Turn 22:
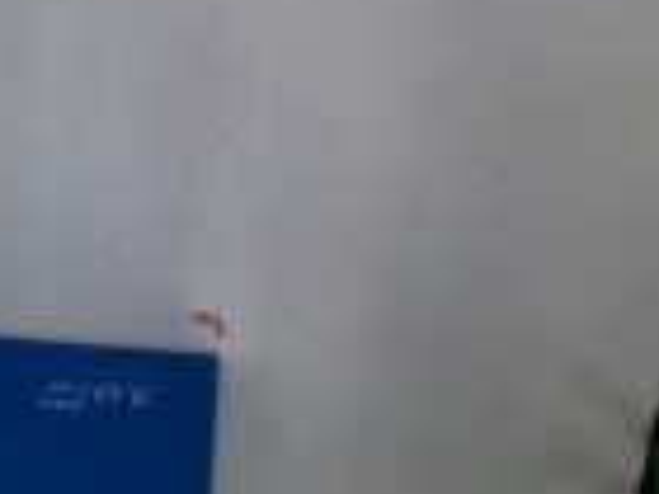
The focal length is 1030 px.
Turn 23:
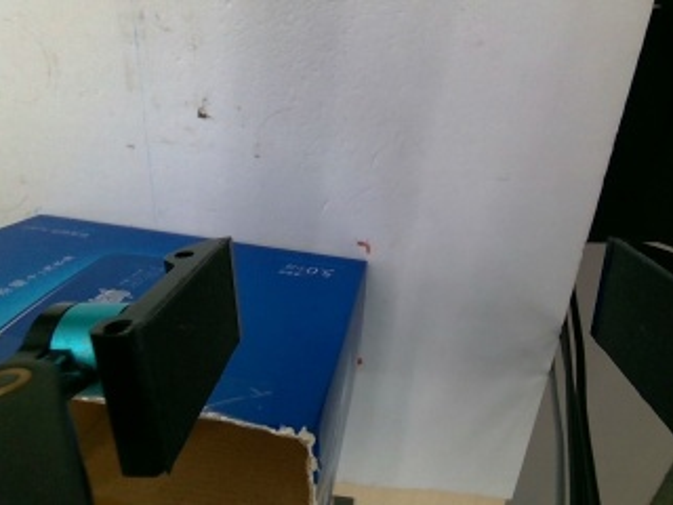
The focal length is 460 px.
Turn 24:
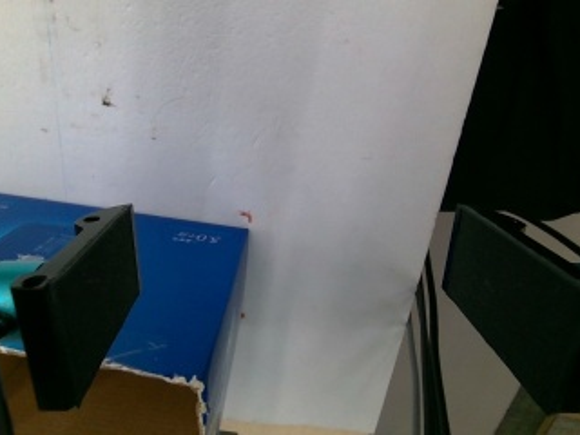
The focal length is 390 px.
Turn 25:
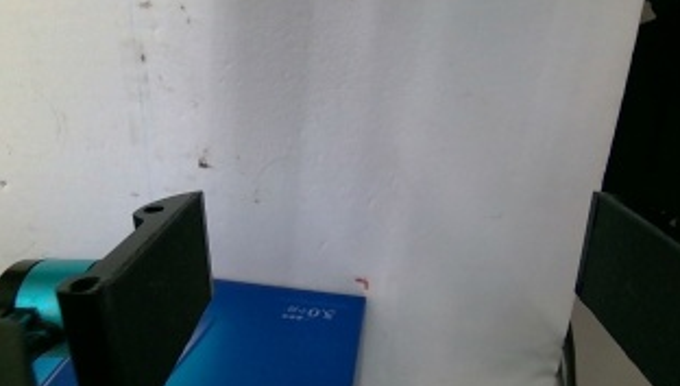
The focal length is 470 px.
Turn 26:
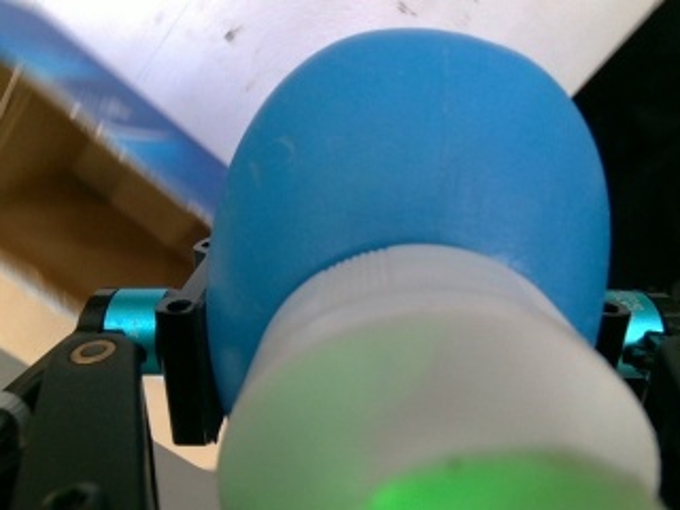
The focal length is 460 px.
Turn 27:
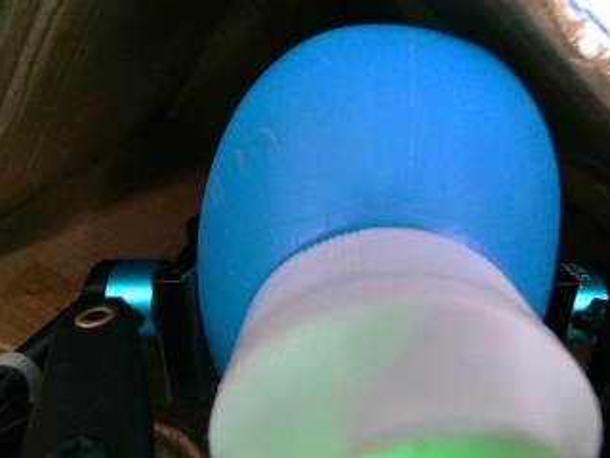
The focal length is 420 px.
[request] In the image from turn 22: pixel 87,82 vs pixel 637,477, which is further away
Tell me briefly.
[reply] Farther: pixel 637,477
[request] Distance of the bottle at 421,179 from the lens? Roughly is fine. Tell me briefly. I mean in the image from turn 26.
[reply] Roughly 83 millimeters from the viewpoint.
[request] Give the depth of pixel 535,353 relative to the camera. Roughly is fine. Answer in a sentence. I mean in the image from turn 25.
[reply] It's roughly 336 millimeters from the lens.
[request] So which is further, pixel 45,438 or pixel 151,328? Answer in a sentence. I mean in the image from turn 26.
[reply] It's pixel 151,328.
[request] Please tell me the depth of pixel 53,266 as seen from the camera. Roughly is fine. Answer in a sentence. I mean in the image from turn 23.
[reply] Its depth is about 277 millimeters.
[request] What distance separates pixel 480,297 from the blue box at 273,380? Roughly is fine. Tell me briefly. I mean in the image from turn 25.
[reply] Best guess: 157 millimeters.
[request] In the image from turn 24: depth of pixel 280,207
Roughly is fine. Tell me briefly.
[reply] 312 millimeters, roughly.
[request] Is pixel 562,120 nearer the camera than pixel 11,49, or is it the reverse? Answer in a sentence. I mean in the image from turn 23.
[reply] It looks like pixel 562,120 is nearer.
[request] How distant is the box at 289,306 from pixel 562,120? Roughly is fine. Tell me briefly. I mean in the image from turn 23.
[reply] Roughly 196 millimeters.
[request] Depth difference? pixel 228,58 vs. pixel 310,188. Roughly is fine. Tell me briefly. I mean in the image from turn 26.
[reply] Approximately 298 millimeters.
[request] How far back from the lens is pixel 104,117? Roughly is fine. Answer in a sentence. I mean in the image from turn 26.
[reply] The depth is 262 millimeters.
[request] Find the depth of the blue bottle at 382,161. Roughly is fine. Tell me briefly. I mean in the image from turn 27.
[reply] Depth: 74 millimeters.
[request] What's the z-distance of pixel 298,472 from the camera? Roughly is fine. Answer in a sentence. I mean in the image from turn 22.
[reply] It's about 355 millimeters away.
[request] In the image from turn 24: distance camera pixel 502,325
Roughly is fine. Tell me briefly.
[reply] Close to 88 millimeters.
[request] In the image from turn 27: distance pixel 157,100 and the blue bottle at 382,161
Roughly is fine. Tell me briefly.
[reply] ~135 millimeters
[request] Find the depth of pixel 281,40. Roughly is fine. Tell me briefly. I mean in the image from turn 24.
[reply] 267 millimeters from the camera.
